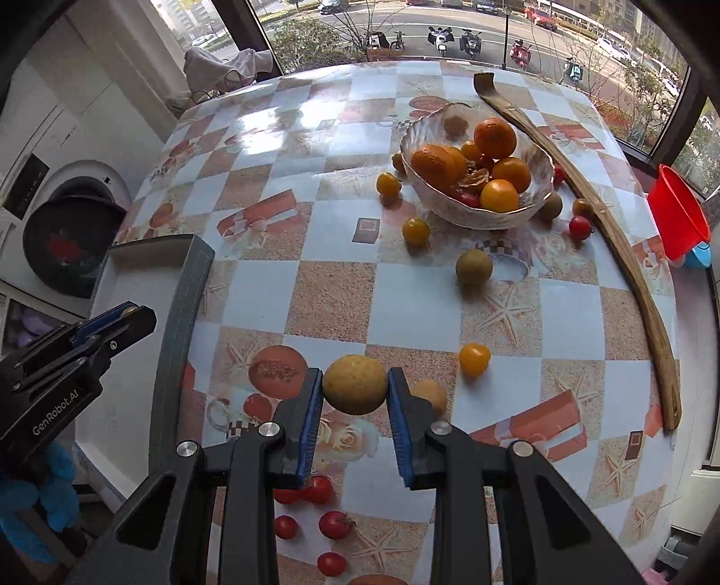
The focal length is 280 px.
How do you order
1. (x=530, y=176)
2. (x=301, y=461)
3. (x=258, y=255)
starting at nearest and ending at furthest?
(x=301, y=461) → (x=530, y=176) → (x=258, y=255)

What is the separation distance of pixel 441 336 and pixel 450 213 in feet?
0.287

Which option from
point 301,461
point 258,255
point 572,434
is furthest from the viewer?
point 258,255

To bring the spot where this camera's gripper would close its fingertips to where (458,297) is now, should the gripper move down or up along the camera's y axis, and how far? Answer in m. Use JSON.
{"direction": "up", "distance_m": 0.044}

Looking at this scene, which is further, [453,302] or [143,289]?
[143,289]

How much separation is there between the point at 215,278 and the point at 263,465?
8.88 inches

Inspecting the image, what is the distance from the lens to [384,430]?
6.90 inches

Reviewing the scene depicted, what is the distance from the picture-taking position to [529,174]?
17.7cm

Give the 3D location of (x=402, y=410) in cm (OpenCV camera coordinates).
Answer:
(1.7, 3.6, 9.0)

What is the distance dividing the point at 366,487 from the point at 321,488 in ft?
0.104

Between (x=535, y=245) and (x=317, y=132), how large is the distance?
0.270 meters

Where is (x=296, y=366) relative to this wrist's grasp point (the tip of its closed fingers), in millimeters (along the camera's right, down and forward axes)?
(-44, 8, 74)

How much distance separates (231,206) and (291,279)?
0.132 metres

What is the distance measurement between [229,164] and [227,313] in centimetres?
21.3

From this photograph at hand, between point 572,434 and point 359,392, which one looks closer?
point 359,392

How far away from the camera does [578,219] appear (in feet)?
0.560

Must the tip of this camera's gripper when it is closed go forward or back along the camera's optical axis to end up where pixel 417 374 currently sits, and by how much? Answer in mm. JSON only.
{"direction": "forward", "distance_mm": 54}

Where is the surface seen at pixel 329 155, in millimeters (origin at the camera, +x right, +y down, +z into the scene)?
(-26, -164, 266)

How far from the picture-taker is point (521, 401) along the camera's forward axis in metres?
0.160

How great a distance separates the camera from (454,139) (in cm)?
22.5

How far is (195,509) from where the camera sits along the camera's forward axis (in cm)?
4.9

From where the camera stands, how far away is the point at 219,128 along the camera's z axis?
0.353 m

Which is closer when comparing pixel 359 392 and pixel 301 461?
pixel 301 461

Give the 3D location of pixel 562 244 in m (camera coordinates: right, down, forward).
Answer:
(0.181, -0.055, 0.185)

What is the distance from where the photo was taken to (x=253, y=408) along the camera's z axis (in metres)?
0.199

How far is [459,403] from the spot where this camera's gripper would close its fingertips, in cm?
8.7

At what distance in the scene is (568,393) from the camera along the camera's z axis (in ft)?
0.496
